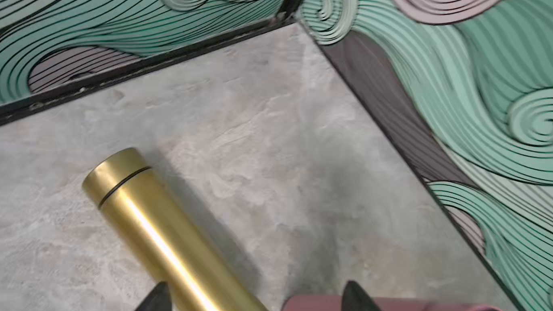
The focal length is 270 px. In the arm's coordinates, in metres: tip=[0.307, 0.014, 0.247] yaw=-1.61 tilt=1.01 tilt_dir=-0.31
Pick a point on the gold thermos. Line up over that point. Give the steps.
Gold thermos: pixel (175, 254)
Where the gripper would land: (167, 290)
Gap right in the image ~ -0.004 m
Gap up in the image ~ 0.029 m
Image right, in the arm's axes = (cos(yaw), sin(yaw)) = (cos(-1.61), sin(-1.61)) = (-0.039, -0.999)
Image up, in the arm's axes = (-sin(yaw), cos(yaw)) = (0.999, -0.039)
Move = gap right * image right + gap up * image up = -0.004 * (-0.039, -0.999) + 0.029 * (0.999, -0.039) = (0.029, 0.003) m
Target = tip + move = (0.307, 0.014) + (0.029, 0.003) = (0.336, 0.017) m
Length of the move = sqrt(0.029**2 + 0.003**2) = 0.029 m
Lined up to begin with (within 0.02 m)? 0.029 >= 0.02, so no
